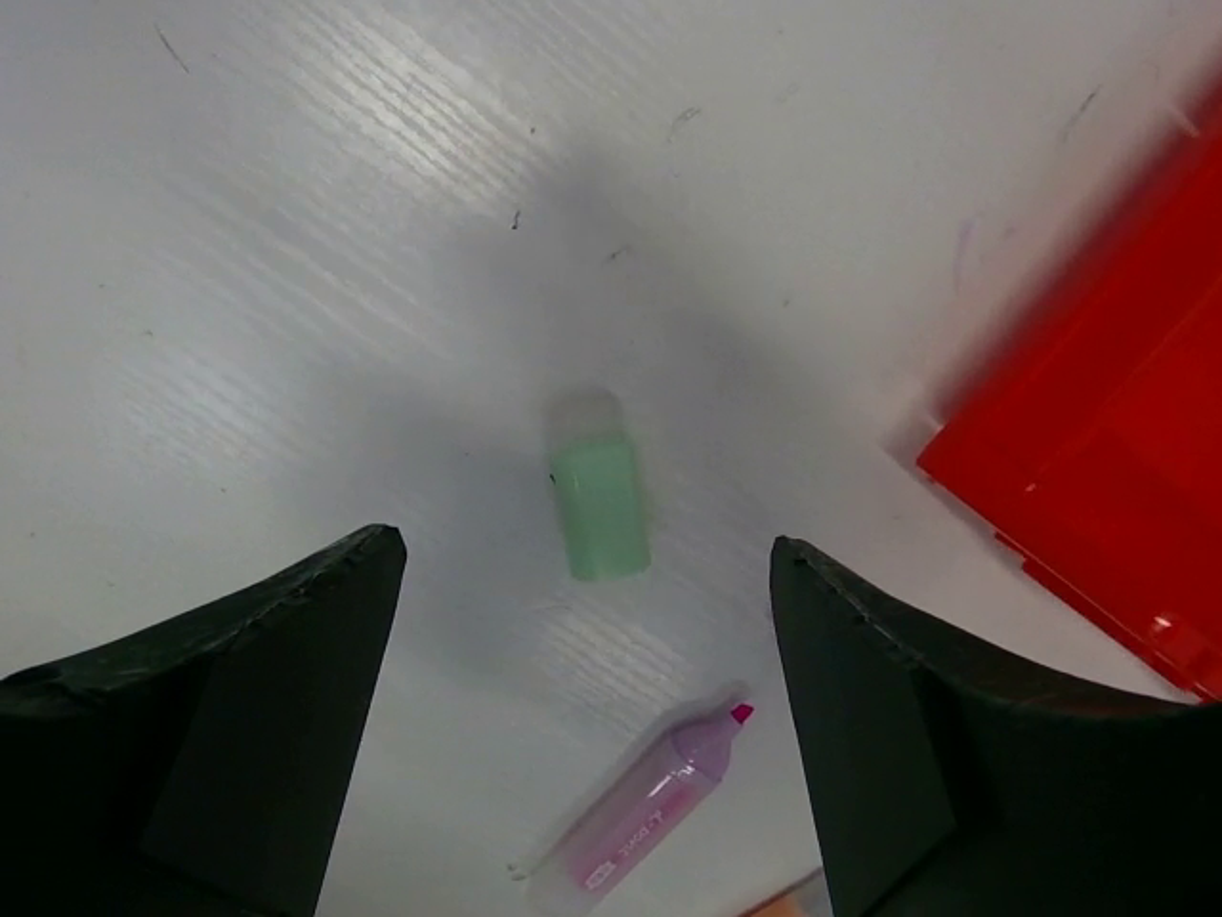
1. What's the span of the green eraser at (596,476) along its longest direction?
Looks like 41 mm.
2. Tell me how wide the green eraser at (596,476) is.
Approximately 23 mm.
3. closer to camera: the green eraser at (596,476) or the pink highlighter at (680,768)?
The green eraser, it seems.
